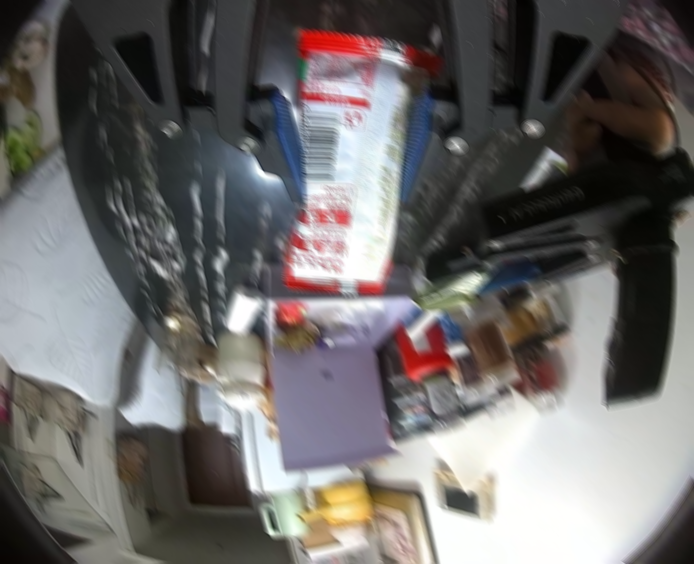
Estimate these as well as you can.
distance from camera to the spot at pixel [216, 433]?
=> 114.4 in
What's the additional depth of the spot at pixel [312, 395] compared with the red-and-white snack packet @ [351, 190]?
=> 14.4 in
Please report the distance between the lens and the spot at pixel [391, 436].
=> 19.7 in
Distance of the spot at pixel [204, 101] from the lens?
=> 2.5 in
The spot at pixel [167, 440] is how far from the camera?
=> 89.7 in
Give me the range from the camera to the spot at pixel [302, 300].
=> 13.8 in
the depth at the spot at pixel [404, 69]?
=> 3.3 in
